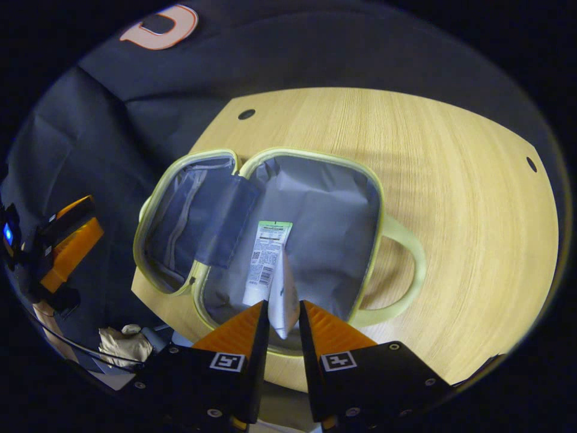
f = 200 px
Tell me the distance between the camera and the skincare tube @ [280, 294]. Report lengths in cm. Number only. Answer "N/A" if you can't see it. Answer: 11.9
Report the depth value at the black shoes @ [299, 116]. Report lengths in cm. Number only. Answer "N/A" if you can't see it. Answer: N/A
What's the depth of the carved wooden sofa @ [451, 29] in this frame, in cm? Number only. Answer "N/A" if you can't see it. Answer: N/A
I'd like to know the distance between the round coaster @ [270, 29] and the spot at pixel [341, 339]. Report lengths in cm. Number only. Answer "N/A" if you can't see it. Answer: N/A
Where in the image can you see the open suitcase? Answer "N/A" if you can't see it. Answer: [314, 198]
